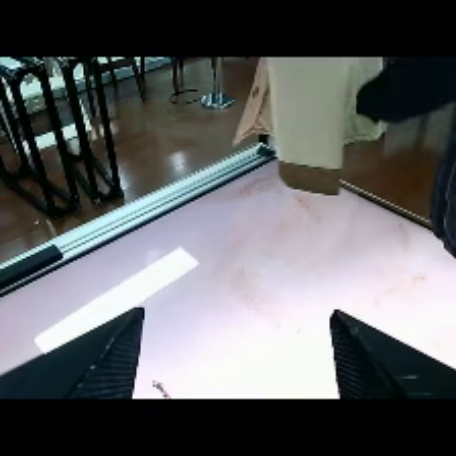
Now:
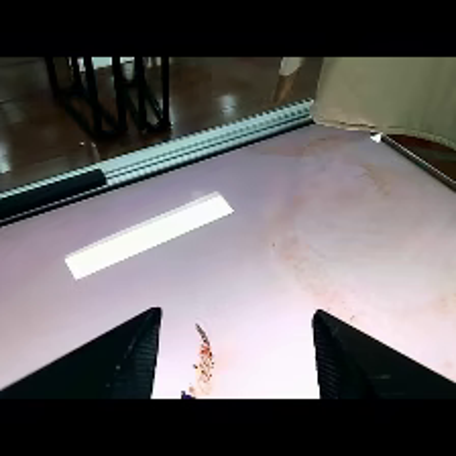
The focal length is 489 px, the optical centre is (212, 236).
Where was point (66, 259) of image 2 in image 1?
[35, 339]
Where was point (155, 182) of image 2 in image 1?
[113, 248]
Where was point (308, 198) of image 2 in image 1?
[263, 239]
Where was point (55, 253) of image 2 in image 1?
[22, 336]
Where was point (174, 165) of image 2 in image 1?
[129, 229]
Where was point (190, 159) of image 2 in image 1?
[144, 221]
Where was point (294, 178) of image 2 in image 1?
[246, 222]
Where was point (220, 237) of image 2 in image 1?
[185, 290]
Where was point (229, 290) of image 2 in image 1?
[201, 341]
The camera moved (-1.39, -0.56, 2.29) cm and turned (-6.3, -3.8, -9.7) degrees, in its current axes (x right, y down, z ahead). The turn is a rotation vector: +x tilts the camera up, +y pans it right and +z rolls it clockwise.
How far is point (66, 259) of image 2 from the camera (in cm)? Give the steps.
In image 1: (35, 339)
Lens distortion: small
Without the rotation = (35, 339) rotated by (6.3, 3.8, 9.7) degrees = (63, 255)
Parallax in y = 255 - 259 = -4 px, too small to triangulate
Depth ≈ 87.8 cm
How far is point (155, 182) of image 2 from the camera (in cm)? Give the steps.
In image 1: (113, 248)
Lens distortion: small
Without the rotation = (113, 248) rotated by (6.3, 3.8, 9.7) degrees = (150, 180)
Parallax in x = 150 - 155 = -5 px, too small to triangulate
Depth ≈ 105.6 cm
